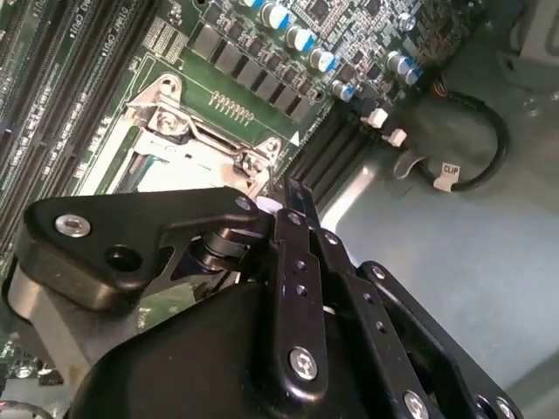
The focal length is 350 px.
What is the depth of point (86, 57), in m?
0.117
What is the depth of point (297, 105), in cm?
15.5
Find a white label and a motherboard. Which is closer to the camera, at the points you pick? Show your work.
White label: pixel (447, 179), depth ≈ 16.8 cm
Motherboard: pixel (128, 95), depth ≈ 13.0 cm
Compare the depths: 13.0 < 16.8
Closer to the camera: motherboard
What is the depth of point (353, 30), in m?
0.151
